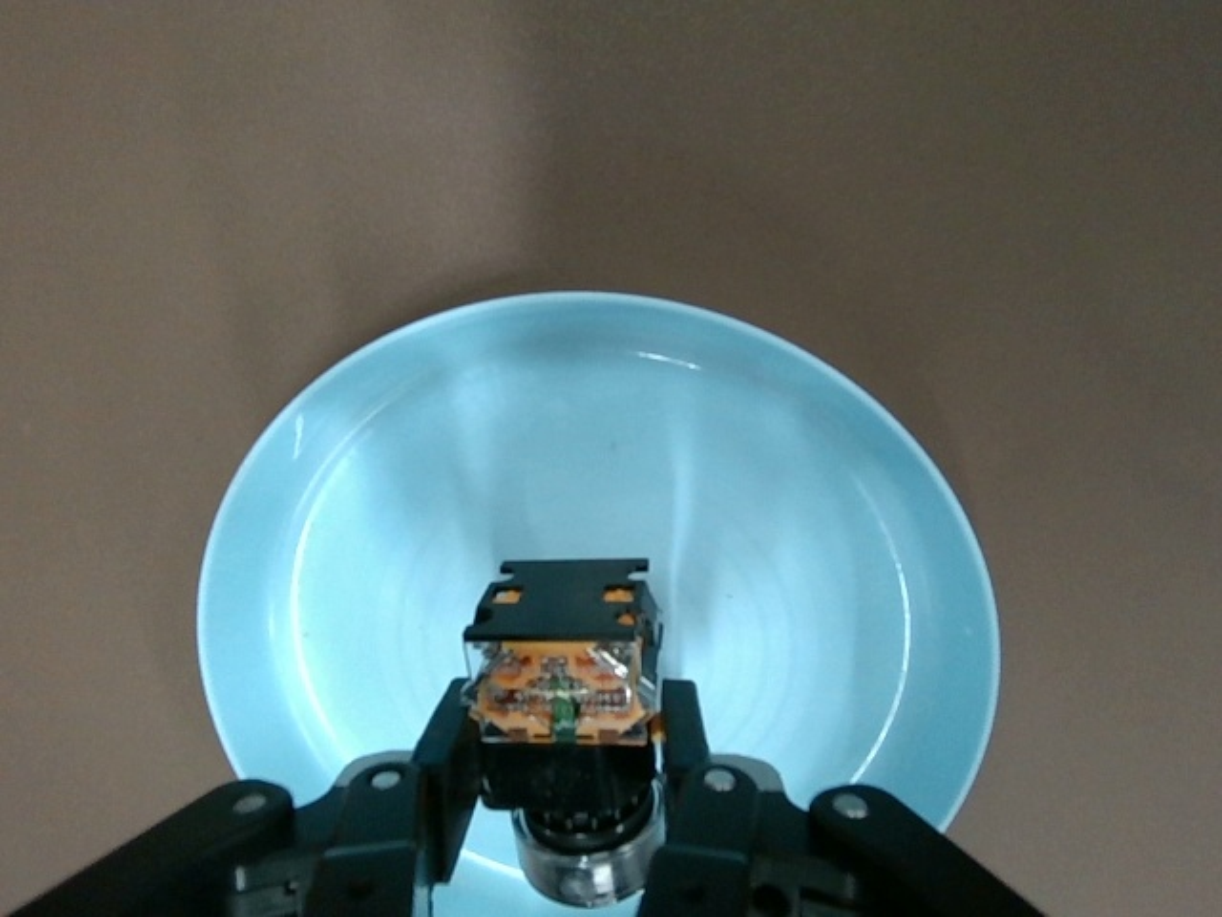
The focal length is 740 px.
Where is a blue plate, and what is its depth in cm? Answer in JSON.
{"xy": [548, 425], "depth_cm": 16.6}
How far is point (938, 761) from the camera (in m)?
0.17
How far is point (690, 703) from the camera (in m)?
0.15
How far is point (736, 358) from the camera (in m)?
0.15
